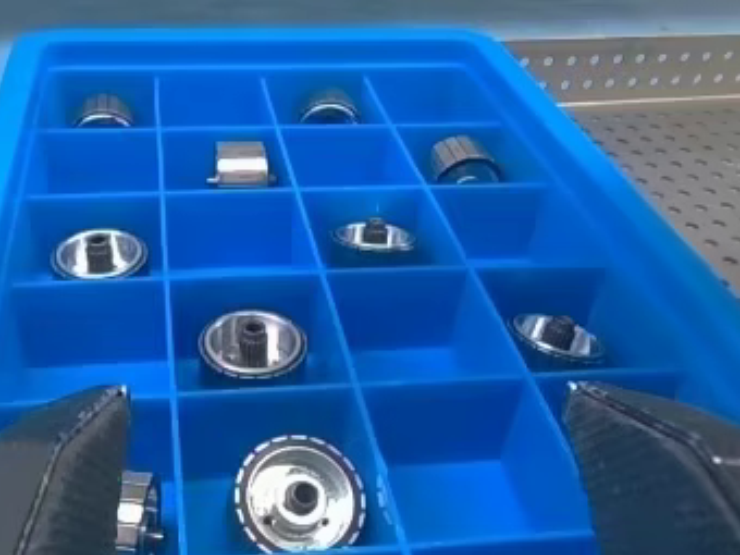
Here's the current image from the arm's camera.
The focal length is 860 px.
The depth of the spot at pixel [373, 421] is 249 millimetres.
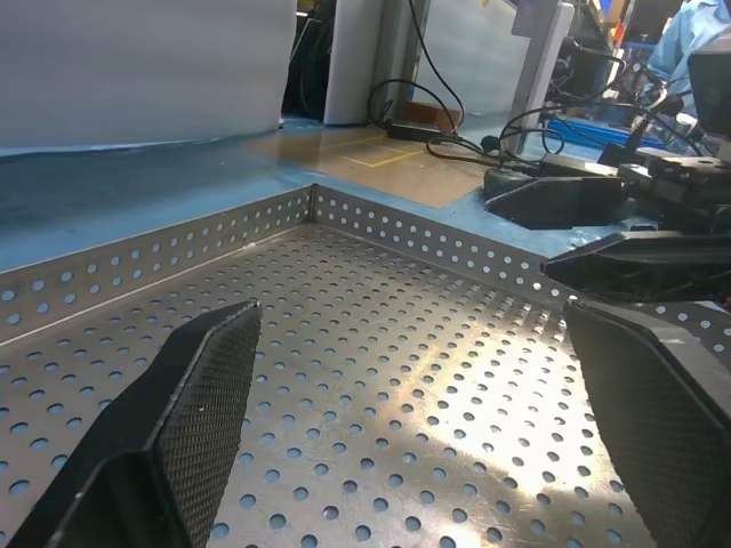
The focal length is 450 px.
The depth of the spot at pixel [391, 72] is 1037 millimetres.
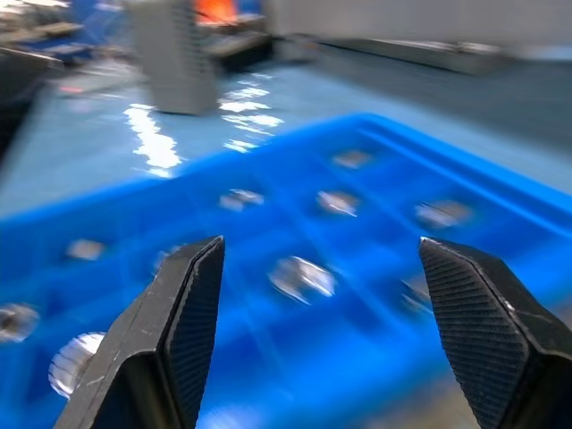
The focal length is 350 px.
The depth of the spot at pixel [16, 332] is 184 millimetres.
